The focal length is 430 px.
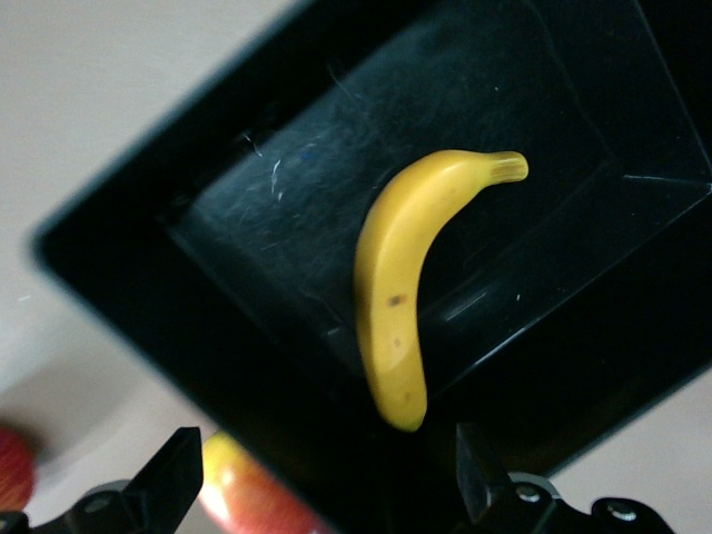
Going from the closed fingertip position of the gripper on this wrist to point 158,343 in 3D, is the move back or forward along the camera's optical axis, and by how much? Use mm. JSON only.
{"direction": "forward", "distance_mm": 22}

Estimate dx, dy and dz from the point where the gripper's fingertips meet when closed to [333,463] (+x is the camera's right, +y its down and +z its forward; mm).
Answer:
(-5, 47, 82)

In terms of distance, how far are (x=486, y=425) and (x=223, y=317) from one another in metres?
0.17

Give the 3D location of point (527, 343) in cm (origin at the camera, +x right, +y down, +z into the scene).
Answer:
(11.6, 4.9, 29.7)

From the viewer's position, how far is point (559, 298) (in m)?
0.30

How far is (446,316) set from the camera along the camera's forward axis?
29.8 centimetres

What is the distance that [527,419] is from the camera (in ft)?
0.81

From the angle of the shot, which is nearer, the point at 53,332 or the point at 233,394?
the point at 233,394

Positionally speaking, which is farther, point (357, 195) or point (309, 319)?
point (309, 319)

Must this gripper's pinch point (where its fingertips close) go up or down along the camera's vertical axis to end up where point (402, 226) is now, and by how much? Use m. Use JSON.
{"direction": "up", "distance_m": 0.087}

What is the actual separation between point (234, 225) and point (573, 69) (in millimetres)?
228

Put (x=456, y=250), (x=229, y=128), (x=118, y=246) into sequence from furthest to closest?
(x=456, y=250)
(x=229, y=128)
(x=118, y=246)

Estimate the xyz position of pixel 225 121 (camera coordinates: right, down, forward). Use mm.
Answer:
(-64, -72, 206)

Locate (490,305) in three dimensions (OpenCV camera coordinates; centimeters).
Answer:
(9.1, 2.3, 29.9)

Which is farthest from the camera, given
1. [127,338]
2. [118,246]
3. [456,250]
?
[456,250]

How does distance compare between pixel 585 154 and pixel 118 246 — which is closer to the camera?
pixel 118 246

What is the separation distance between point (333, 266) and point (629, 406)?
0.591ft

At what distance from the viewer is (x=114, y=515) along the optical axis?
9.9 centimetres

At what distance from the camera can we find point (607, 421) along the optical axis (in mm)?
216

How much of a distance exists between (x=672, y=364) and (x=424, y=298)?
0.461 ft

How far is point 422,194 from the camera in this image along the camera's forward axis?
23.5cm

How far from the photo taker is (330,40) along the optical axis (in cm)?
22.0

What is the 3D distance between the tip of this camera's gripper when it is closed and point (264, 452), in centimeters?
5.7

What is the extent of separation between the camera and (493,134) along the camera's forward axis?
266 mm

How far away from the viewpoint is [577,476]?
0.36 meters

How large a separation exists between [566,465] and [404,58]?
23.6 centimetres

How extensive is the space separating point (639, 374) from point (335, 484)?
17.2 cm
